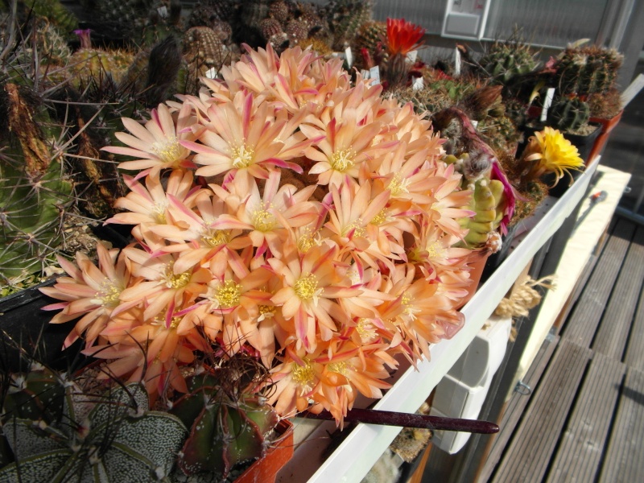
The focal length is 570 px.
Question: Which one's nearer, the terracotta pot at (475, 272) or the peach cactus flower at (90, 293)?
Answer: The peach cactus flower, it seems.

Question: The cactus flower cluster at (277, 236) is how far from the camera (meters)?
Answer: About 0.301 meters from the camera.

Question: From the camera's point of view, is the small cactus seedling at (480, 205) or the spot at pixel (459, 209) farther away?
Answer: The small cactus seedling at (480, 205) is the farther one.

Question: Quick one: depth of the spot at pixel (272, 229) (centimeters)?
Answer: Roughly 30.7 centimeters from the viewpoint.

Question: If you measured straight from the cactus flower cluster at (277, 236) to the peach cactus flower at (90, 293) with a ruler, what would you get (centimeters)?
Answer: My estimate is 10.7 centimeters.

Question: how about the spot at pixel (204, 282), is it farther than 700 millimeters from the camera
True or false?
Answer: false

